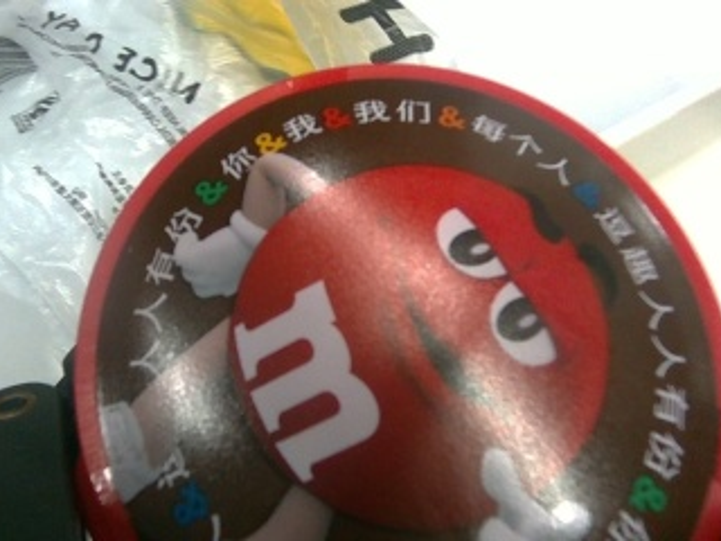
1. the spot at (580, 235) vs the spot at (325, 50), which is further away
the spot at (325, 50)
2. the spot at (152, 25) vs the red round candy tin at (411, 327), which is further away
the spot at (152, 25)
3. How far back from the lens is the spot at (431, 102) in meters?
around 0.078 m
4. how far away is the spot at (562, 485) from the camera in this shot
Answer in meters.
around 0.063 m
